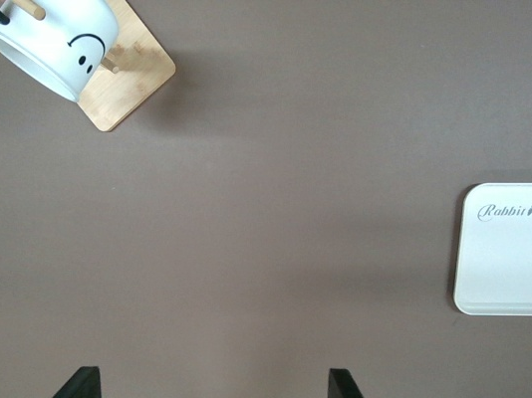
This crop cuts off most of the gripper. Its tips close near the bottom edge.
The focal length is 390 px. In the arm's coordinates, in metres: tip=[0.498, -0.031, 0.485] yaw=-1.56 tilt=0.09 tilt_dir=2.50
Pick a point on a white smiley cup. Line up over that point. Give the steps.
White smiley cup: pixel (51, 45)
Where the gripper would land: (249, 232)
Error right in the picture ≈ -0.163 m
Error up in the picture ≈ 0.208 m
Picture right, in the arm's axes = (cos(yaw), sin(yaw)) = (cos(-1.56), sin(-1.56)) = (0.011, -1.000)
Picture up, in the arm's axes = (-sin(yaw), cos(yaw)) = (1.000, 0.011)
Move = error right · picture right + error up · picture up = -0.163 · (0.011, -1.000) + 0.208 · (1.000, 0.011) = (0.206, 0.165) m
Target = tip + move = (0.498, -0.031) + (0.206, 0.165) = (0.704, 0.134) m
Length of the move = √(0.206² + 0.165²) = 0.264 m
Lined up to begin with (within 0.02 m)? 0.264 ≥ 0.02, so no
